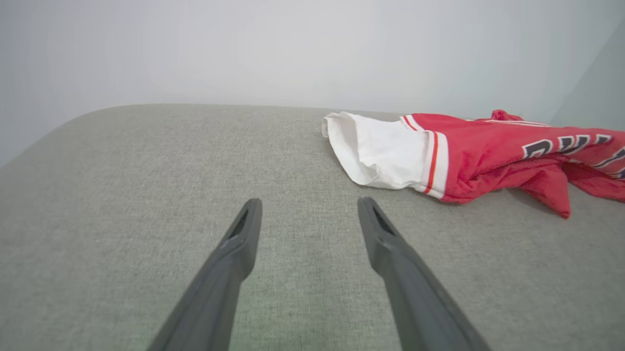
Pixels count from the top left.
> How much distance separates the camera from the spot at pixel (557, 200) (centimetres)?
around 19.7 cm
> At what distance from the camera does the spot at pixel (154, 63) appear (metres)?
around 0.420 m
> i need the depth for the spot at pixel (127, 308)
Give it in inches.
around 5.2 in
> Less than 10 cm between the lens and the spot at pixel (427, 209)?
no
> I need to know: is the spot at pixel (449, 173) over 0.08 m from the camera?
yes
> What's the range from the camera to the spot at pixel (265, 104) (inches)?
around 19.1 in
